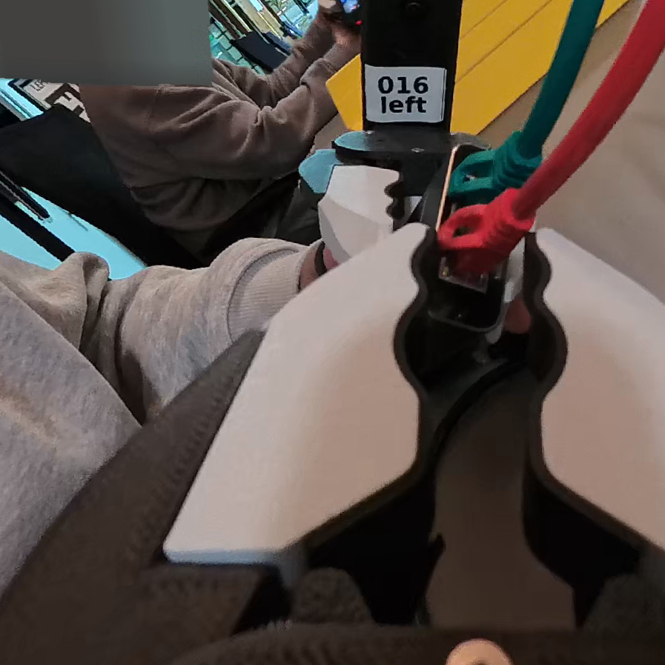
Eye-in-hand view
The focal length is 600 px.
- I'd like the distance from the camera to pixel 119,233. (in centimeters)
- 131.4 cm.
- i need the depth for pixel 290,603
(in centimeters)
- 7.2 cm.
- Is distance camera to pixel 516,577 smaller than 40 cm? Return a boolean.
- True
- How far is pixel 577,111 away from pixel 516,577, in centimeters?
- 35.3 cm.
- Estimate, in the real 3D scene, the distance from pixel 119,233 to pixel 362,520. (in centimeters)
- 132.5 cm.
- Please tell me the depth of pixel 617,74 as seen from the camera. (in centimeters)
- 8.5 cm.
